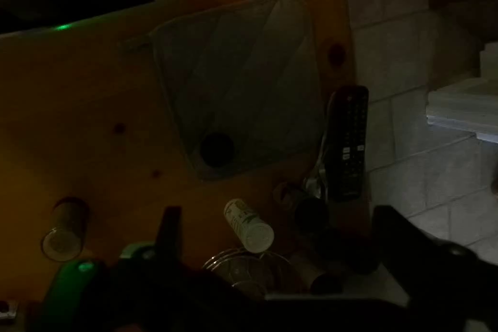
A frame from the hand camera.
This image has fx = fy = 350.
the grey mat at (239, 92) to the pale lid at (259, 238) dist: 193 millimetres
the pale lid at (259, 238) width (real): 42 millimetres
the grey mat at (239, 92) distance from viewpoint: 466 millimetres
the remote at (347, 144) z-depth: 527 millimetres
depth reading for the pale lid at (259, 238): 449 millimetres
